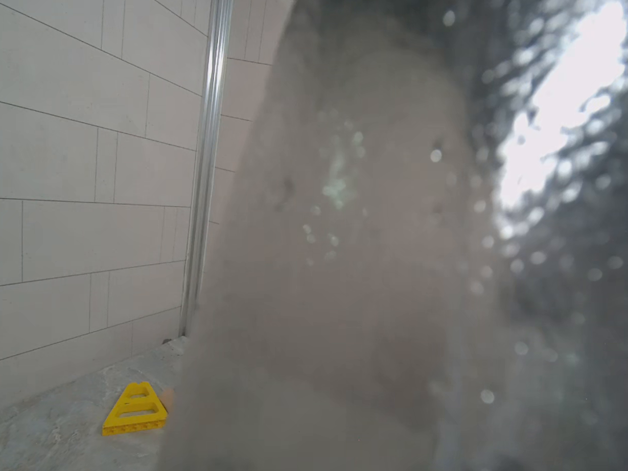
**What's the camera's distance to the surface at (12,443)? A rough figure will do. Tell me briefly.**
Somewhere near 54 centimetres.

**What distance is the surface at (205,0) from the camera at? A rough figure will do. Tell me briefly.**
It's 84 centimetres away.

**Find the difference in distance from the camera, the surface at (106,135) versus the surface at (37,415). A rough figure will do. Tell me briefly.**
By about 10 centimetres.

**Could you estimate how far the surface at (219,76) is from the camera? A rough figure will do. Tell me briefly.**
Maybe 88 centimetres.

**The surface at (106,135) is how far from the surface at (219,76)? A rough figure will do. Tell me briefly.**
Just about 29 centimetres.

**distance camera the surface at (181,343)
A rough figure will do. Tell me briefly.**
92 centimetres or so.

